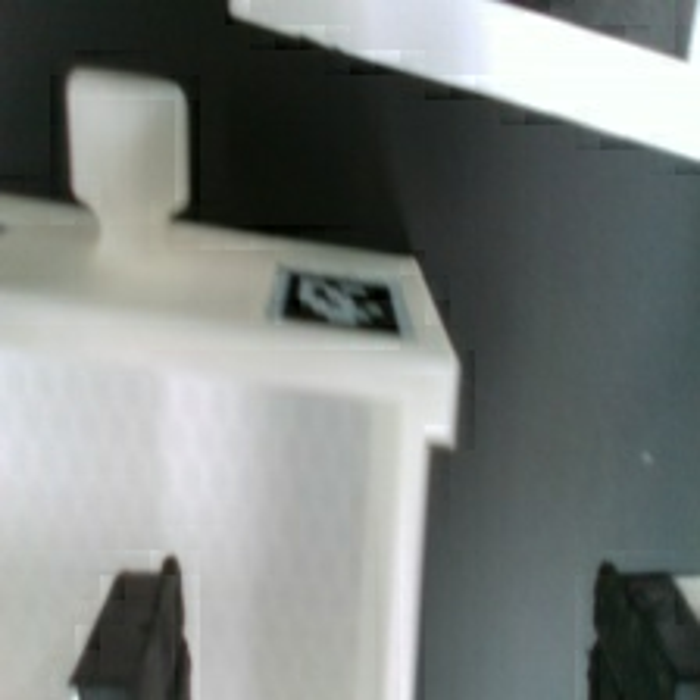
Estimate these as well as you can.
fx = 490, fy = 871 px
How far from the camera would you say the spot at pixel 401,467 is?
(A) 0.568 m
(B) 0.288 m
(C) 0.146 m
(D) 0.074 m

(D) 0.074 m

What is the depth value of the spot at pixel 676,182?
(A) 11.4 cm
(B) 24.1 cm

(A) 11.4 cm

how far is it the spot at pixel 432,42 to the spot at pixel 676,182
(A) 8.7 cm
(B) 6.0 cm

(B) 6.0 cm

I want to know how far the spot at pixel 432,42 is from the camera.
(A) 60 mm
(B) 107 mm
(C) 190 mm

(B) 107 mm

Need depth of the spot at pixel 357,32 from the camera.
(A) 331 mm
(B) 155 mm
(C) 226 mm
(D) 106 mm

(D) 106 mm

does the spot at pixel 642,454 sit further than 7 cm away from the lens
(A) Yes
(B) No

(A) Yes

